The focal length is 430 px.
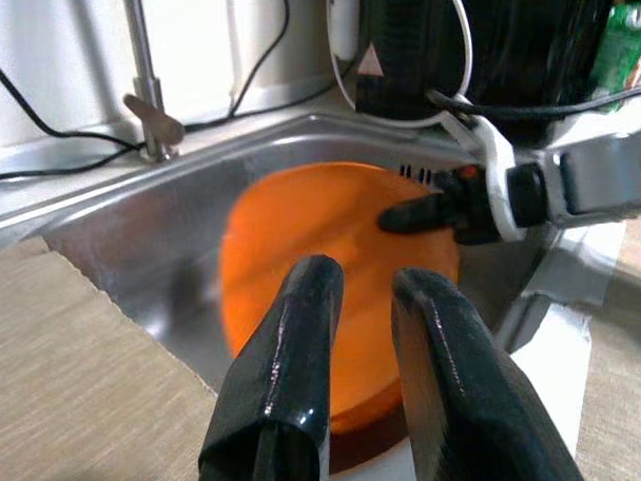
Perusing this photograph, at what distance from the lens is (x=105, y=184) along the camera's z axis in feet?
1.400

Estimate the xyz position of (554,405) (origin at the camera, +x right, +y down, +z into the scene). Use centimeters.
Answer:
(11.2, 7.9, 20.3)

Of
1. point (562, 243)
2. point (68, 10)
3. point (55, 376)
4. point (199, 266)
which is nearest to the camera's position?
point (55, 376)

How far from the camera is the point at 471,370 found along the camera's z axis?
0.063m

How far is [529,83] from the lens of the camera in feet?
1.655

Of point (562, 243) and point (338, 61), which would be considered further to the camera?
point (338, 61)

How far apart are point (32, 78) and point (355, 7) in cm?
40.5

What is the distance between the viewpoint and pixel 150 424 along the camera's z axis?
7.52 inches

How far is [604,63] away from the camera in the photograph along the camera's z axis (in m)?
0.527

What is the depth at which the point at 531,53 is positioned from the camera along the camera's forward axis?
1.610 feet

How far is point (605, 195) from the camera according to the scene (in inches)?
10.82

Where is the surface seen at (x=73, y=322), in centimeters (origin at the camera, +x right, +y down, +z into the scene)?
(-14.2, 4.7, 24.7)

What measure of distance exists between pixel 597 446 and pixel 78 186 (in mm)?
463

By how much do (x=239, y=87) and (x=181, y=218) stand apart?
25.1 centimetres

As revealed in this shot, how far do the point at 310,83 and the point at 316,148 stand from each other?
208 millimetres

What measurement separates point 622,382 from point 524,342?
48mm

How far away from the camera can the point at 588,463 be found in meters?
0.178

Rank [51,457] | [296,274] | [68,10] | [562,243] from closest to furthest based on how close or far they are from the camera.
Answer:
[296,274] < [51,457] < [562,243] < [68,10]

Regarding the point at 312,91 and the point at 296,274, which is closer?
the point at 296,274

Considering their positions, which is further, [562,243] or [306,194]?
[306,194]

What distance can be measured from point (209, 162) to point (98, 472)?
1.216 feet

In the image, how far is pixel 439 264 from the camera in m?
0.331

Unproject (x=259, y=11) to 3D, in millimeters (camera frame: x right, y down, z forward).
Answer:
(-86, -326, 609)
